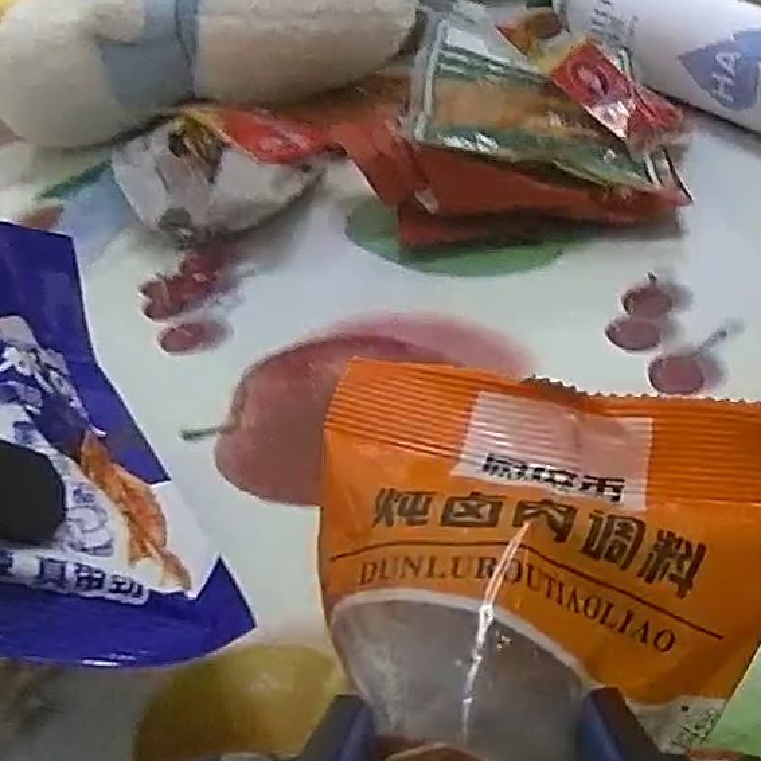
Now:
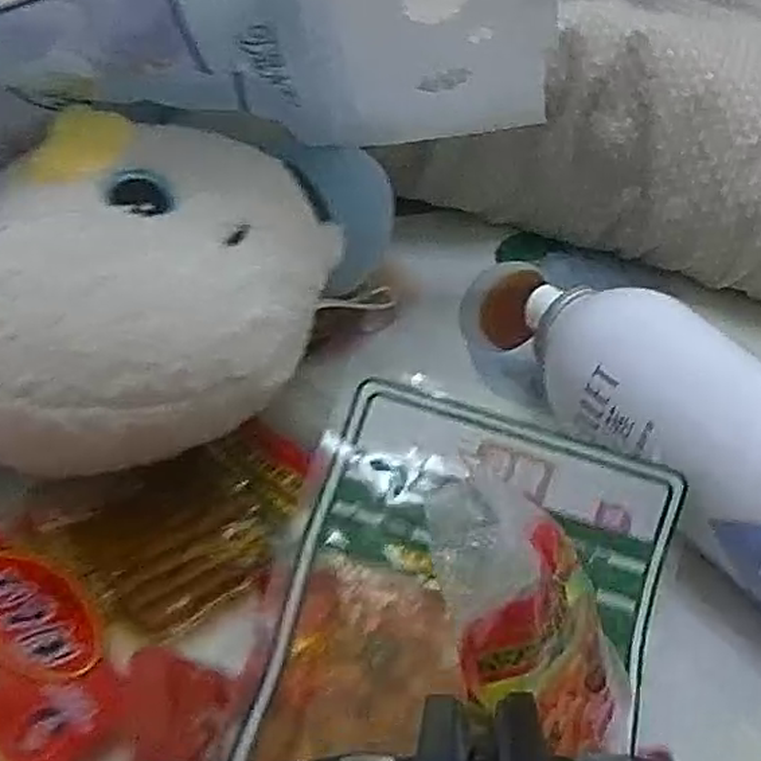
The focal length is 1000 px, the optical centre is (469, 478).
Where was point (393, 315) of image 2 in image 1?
hidden
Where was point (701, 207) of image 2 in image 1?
out of view
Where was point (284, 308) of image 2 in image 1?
out of view
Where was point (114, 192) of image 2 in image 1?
out of view
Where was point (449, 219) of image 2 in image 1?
out of view
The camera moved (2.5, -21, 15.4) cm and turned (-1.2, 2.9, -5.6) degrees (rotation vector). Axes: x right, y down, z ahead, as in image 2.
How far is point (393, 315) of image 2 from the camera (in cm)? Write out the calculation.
Match in image 1: hidden, so can't triangulate
Estimated depth ≈ 38.7 cm
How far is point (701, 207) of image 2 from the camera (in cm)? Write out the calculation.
Match in image 1: out of view, so can't triangulate
Estimated depth ≈ 37.3 cm
